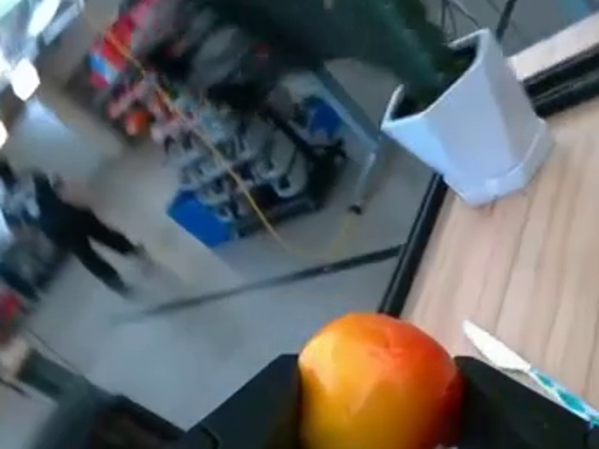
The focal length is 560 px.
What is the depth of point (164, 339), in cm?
366.9
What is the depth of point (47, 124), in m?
5.049
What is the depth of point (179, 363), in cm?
326.2
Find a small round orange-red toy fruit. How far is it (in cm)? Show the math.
Position in the image: (377, 401)
Endpoints: (302, 405), (460, 405)
Span in pixels = 460 - 302 = 158 px
Physical span ~ 2.6 cm
Distance from the camera = focal length * physical span / span in pixels = 560 * 2.6 / 158 = 9.2 cm
